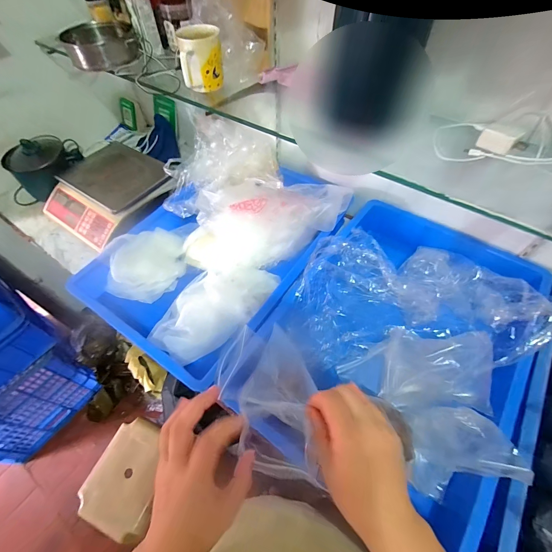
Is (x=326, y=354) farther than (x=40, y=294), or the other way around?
(x=40, y=294)

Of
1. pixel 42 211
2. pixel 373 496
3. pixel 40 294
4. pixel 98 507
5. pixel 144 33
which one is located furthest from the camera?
pixel 40 294

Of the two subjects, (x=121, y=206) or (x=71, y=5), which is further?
(x=71, y=5)

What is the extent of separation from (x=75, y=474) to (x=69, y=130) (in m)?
1.31

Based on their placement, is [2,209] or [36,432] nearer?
[2,209]

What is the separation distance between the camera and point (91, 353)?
1212mm

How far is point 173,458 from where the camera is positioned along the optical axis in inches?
9.81

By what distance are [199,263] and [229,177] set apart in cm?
24.3

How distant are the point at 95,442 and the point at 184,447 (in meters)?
1.18

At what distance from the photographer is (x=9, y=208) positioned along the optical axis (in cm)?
88.1

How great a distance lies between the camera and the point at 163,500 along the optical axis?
9.82 inches

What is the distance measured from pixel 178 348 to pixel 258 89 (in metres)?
0.59

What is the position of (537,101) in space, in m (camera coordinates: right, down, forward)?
(0.405, -0.271, 0.467)

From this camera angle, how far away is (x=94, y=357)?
1.21 meters

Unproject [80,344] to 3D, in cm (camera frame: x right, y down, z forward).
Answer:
(-83.8, 29.6, 121.3)

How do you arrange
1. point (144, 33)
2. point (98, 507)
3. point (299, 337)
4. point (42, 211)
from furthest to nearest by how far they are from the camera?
point (42, 211) → point (98, 507) → point (144, 33) → point (299, 337)

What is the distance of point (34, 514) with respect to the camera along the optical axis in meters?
0.99

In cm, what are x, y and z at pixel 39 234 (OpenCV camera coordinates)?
(-68.2, -11.7, 82.4)

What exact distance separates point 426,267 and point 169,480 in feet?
1.96

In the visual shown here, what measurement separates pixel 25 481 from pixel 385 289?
1.42m

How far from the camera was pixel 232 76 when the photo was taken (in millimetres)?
635

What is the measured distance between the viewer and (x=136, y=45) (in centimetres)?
71.1

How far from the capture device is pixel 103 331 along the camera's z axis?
123.6 cm
